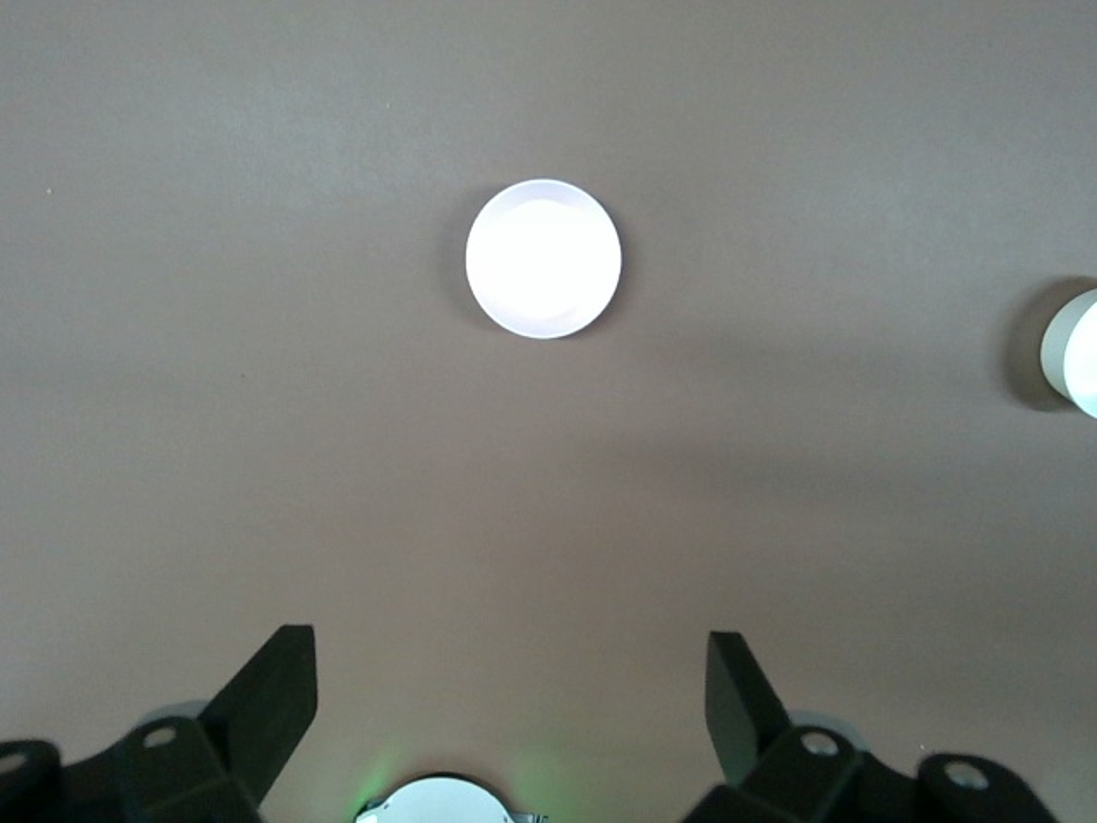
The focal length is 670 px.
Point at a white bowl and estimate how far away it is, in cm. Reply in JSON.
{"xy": [542, 252], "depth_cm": 54.9}
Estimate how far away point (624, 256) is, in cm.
55.5
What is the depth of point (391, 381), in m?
0.580
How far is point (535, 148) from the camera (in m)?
0.534
